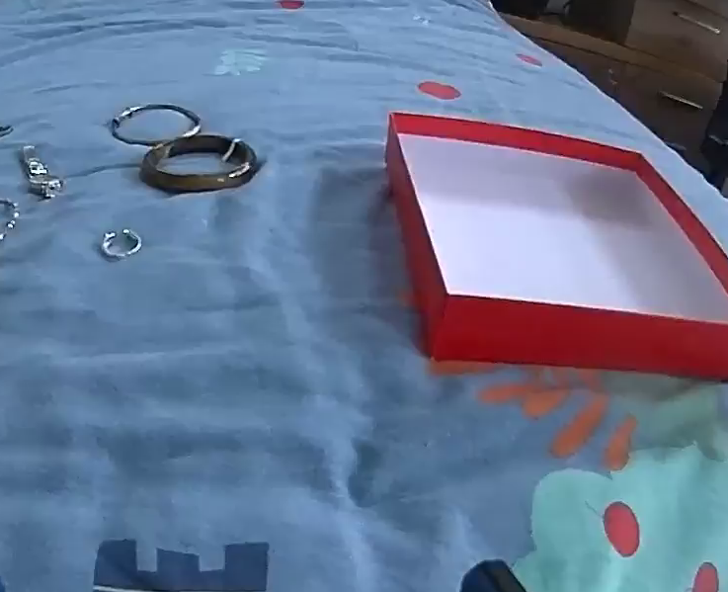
Query: How far away does the point at [207, 528] sit from the point where this was shot?
Result: 0.195 m.
Query: Depth to the point at [61, 128], please.
Result: 0.419 m.
Query: What's the camera's distance to the point at [175, 514]?
Result: 0.196 m.
Query: Can you measure the point at [207, 528] to the point at [499, 204]?
Result: 0.296 m.
Query: If I'm looking through this camera, how far away is the point at [362, 519]?
Result: 0.209 m.
Query: Order the point at [453, 340] and the point at [137, 550] by distance to the camera: which is closest?
Result: The point at [137, 550].
Query: How far from the camera would you say the point at [499, 204] is?
Result: 0.408 m.
